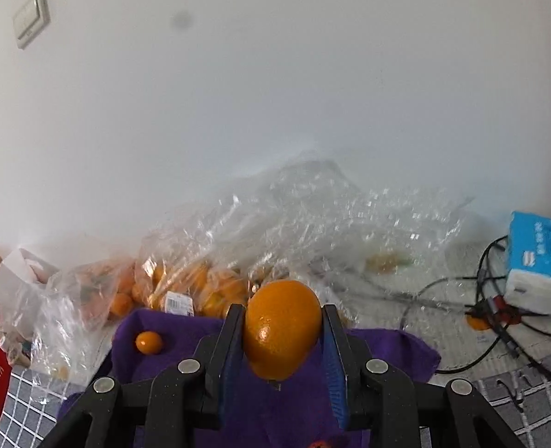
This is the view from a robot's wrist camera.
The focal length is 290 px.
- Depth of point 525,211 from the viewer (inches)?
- I'd estimate 12.8 inches.
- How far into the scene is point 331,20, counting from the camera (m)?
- 0.252 metres or so.
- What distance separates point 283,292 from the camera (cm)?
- Looks like 10.7 centimetres.
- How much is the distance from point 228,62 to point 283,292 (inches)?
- Close to 11.4 inches.
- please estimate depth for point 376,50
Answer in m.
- 0.263 metres or so.
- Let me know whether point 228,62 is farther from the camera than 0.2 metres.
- Yes.
